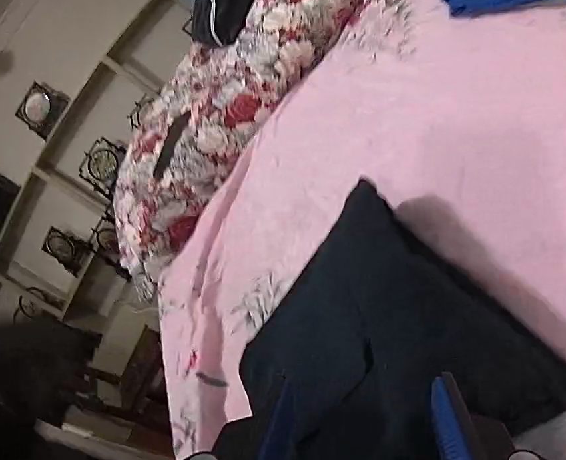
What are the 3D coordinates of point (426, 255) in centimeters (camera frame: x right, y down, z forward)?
(8.3, 1.4, 22.7)

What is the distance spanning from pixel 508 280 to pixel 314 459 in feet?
0.476

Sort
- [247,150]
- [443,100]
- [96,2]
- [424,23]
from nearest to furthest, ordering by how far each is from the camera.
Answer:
1. [443,100]
2. [424,23]
3. [247,150]
4. [96,2]

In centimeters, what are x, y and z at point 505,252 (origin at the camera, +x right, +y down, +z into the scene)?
(13.1, 1.1, 21.7)

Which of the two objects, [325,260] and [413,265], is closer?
[413,265]

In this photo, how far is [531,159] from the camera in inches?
9.21

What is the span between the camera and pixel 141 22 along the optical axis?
2331 millimetres

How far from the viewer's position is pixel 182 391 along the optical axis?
0.415 m

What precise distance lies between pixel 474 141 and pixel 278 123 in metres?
0.437

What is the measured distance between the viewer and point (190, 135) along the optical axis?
0.744 metres

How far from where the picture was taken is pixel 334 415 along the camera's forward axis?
0.187 metres

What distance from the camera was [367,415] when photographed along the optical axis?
0.170 metres

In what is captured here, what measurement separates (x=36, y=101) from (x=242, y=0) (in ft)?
6.772

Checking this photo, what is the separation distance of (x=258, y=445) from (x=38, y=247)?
277.6 cm

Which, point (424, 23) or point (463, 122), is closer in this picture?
point (463, 122)

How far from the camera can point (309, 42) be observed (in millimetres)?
712

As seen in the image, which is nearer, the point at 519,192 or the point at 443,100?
the point at 519,192

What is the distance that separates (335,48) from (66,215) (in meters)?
2.279

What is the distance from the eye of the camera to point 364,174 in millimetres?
390

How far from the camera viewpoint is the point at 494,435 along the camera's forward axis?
0.257 feet

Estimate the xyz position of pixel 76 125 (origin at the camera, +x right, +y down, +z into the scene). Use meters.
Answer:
(-1.356, -0.692, 2.351)

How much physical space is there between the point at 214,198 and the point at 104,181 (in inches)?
81.44

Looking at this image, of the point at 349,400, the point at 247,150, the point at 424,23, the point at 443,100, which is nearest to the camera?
the point at 349,400
